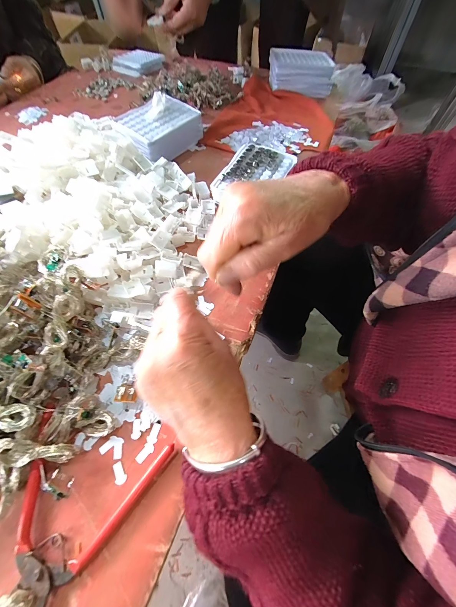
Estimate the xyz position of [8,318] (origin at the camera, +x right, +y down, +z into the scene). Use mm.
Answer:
(-205, 14, 235)

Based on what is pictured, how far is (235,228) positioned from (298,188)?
5.9 centimetres

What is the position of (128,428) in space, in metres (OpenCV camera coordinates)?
(-0.095, 0.120, 0.243)

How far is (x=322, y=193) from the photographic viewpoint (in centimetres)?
18.8

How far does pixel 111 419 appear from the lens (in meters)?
0.241

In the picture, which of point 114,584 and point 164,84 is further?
point 164,84

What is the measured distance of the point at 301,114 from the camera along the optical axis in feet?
1.818

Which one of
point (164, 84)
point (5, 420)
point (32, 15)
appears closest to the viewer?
point (5, 420)

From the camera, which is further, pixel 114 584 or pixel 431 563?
pixel 114 584

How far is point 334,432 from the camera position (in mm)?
714

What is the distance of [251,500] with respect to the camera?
155 mm

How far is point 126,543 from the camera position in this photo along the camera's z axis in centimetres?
20.1

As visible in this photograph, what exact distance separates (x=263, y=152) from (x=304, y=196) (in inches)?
11.16

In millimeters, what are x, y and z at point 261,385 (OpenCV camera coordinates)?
(103, 255, 786)

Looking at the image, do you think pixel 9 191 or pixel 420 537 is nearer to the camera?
pixel 420 537

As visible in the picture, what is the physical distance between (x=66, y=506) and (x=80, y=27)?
255.4cm

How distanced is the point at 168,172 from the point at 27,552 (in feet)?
1.549

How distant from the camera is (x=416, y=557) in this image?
0.571ft

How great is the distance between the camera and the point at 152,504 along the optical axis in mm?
214

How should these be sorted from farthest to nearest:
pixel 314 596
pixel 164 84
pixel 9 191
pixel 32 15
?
pixel 32 15
pixel 164 84
pixel 9 191
pixel 314 596

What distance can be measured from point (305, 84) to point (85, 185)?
1.799 feet

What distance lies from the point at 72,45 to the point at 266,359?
6.684ft

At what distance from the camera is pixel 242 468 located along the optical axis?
15.9 centimetres
